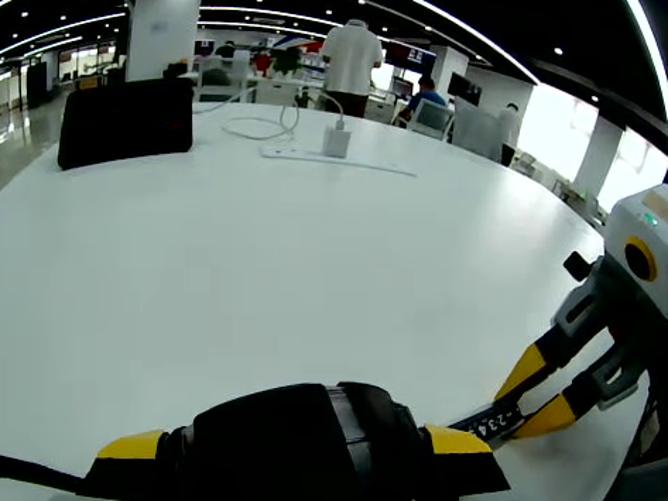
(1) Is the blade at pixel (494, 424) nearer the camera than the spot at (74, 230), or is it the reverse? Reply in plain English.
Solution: In this photo, of the blade at pixel (494, 424) and the spot at (74, 230), the one closer to the camera is the blade at pixel (494, 424).
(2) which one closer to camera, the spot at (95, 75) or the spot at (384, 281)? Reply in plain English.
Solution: Weighing the spot at (95, 75) against the spot at (384, 281) for camera distance, the nearer is the spot at (384, 281).
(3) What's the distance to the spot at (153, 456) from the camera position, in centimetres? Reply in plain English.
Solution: The camera is separated from the spot at (153, 456) by 6.3 cm.
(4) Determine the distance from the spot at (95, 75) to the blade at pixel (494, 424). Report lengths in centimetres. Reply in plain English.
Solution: Measured in 3D, the distance from the spot at (95, 75) to the blade at pixel (494, 424) is 653.1 cm.
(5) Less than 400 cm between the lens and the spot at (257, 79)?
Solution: Yep.
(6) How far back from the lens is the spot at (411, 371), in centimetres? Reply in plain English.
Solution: The estimated depth of the spot at (411, 371) from the camera is 18.2 cm.
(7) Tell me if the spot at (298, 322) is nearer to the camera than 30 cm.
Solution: Yep.
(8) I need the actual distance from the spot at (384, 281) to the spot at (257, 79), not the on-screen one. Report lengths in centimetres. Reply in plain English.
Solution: From the spot at (384, 281) to the spot at (257, 79) it is 311.9 cm.
